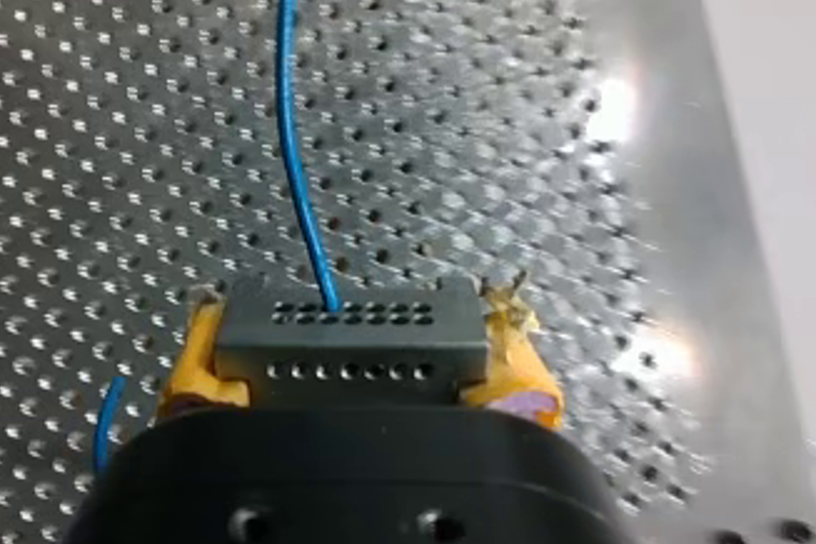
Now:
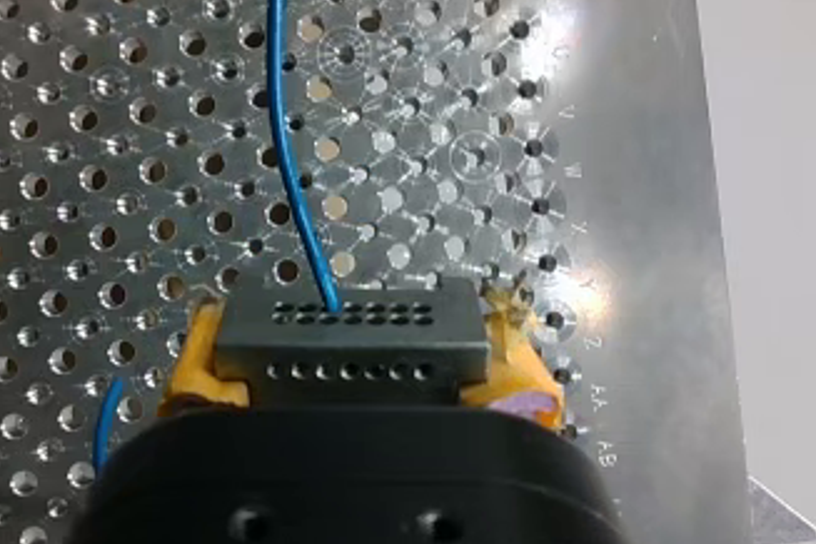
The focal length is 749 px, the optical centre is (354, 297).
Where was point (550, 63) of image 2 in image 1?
[618, 128]
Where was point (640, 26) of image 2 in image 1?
[685, 96]
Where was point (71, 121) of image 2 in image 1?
[275, 191]
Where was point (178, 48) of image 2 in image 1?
[347, 137]
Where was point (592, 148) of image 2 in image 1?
[656, 188]
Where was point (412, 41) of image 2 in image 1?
[514, 119]
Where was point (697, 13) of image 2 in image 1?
[729, 84]
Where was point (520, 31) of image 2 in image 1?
[594, 106]
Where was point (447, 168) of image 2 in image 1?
[546, 209]
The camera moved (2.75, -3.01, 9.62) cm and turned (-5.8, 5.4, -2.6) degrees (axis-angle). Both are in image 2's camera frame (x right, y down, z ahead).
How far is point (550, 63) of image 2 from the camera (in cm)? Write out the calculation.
Match in image 1: (618, 128)
Lens distortion: small
With the camera's turn undone = (618, 128) rotated by (5.8, -5.4, 2.6) degrees = (556, 63)
Shift in x = 556 − 550 = 6 px, too small to triangulate
Estimated depth ≈ 27.2 cm
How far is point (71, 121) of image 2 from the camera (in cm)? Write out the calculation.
Match in image 1: (275, 191)
Lens distortion: small
With the camera's turn undone = (275, 191) rotated by (5.8, -5.4, 2.6) degrees = (207, 105)
Shift in x = 207 − 71 = 136 px
Pixels from centre = 207 − 354 = -147 px
Depth = (focal length × move right − pixels from centre × move ahead) / shift = (749 × 2.75 − (-147) × 9.62) / 136 = (2059.75 − (-1414.14)) / 136 = 3473.89 / 136 = 25.5 cm
